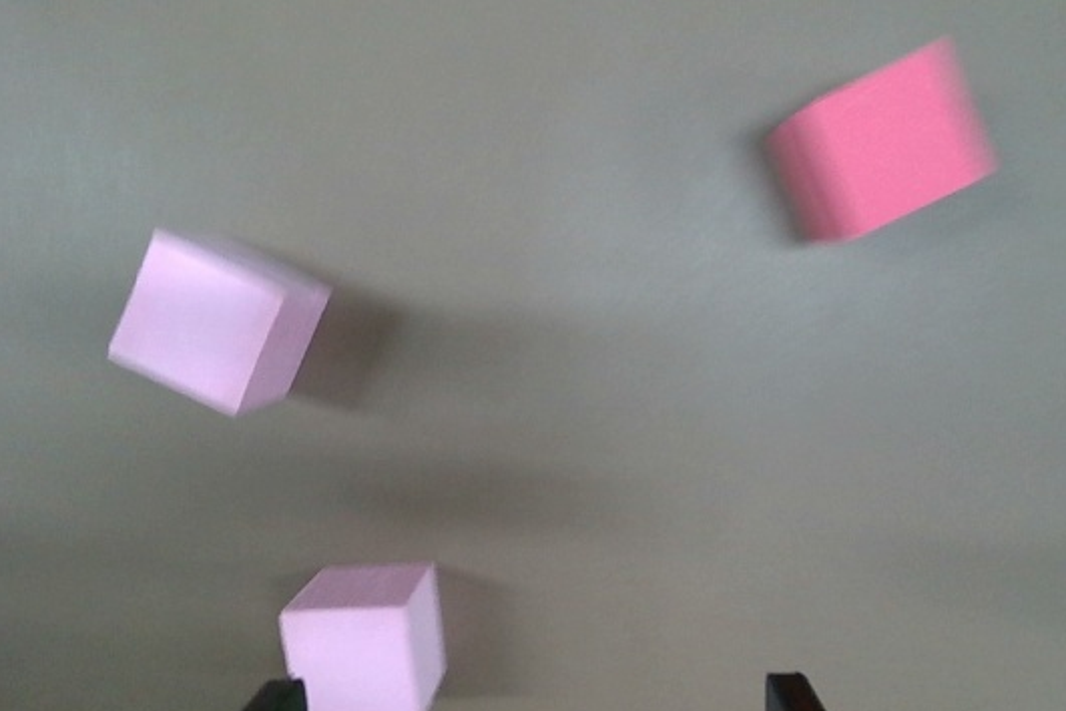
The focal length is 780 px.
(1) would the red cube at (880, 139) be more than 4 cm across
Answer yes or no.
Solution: yes
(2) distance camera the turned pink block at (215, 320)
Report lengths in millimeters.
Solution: 350 mm
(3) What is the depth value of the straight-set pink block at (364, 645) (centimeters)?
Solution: 36 cm
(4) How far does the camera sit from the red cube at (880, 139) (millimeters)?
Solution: 324 mm
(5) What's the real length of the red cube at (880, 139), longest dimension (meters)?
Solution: 0.10 m
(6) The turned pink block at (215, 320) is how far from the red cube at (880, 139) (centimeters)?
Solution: 30 cm
